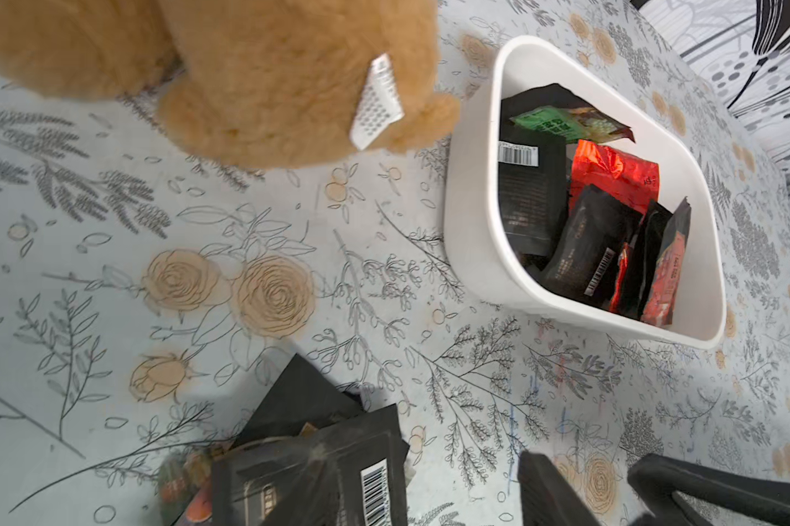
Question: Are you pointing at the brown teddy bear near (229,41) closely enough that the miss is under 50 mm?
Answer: No

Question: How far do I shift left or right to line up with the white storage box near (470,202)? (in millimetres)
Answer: Right: 28 mm

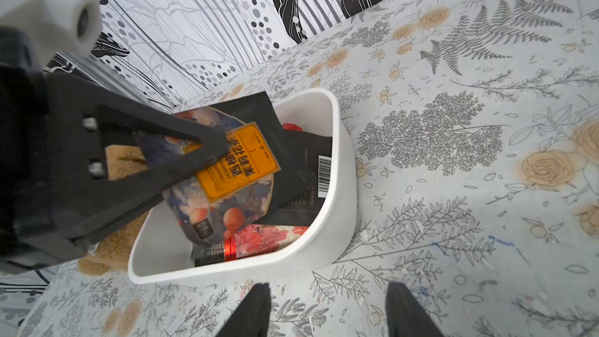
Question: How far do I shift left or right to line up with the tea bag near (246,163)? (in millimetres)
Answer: Left: 58 mm

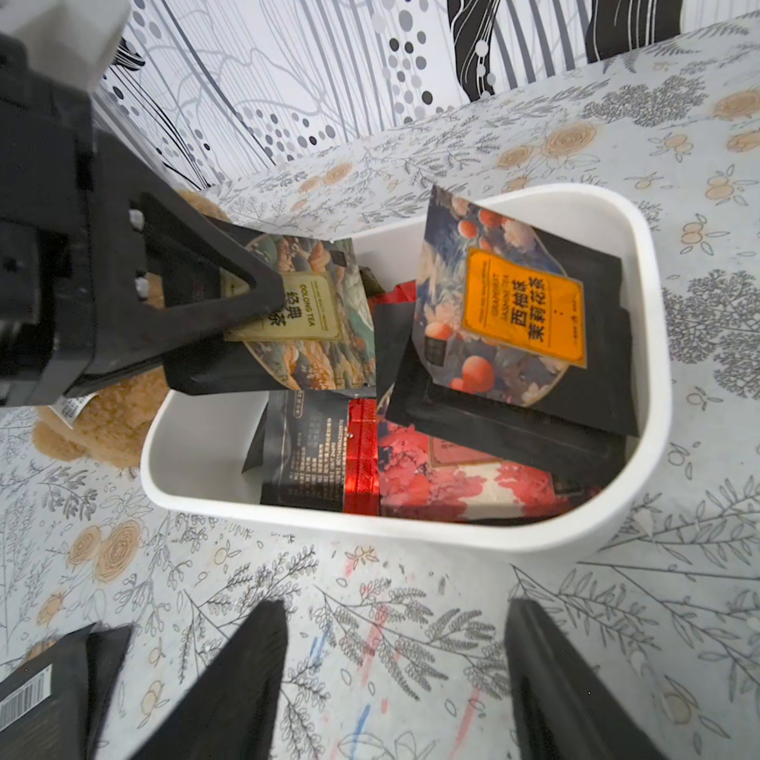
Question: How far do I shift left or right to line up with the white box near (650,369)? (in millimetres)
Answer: Right: 77 mm

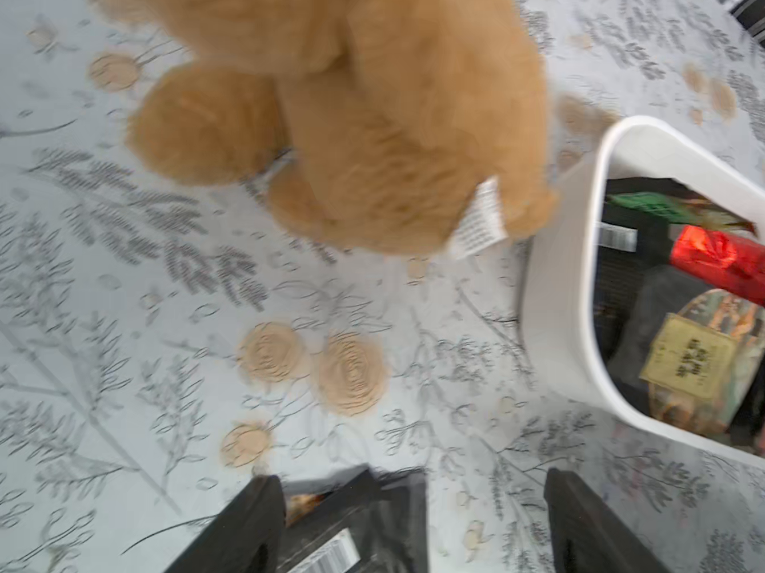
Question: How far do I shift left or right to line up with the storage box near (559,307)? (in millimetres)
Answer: Right: 78 mm

